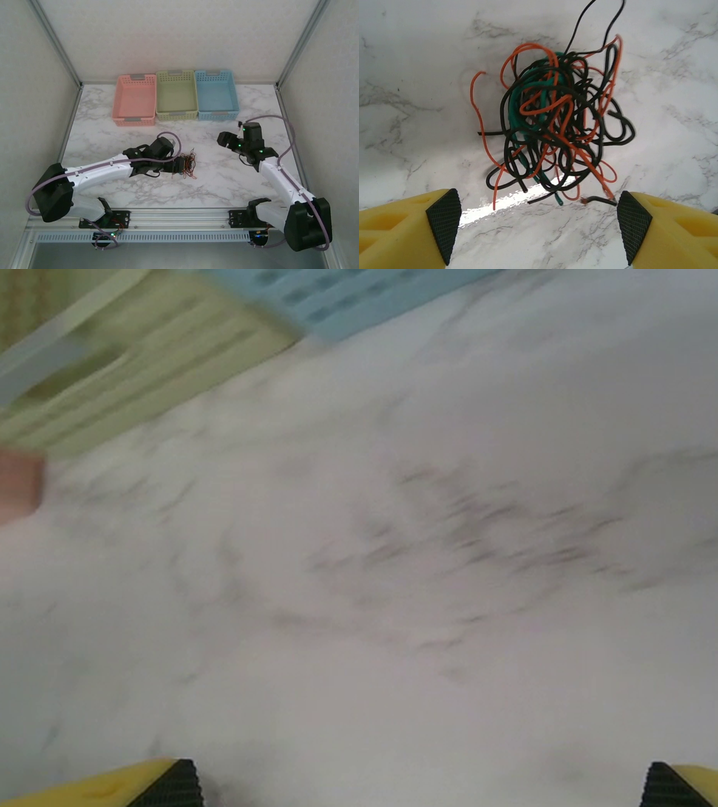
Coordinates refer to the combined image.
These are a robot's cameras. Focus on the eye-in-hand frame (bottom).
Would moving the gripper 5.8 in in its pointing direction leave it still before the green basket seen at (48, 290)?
Yes.
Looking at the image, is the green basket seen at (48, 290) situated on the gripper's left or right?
left
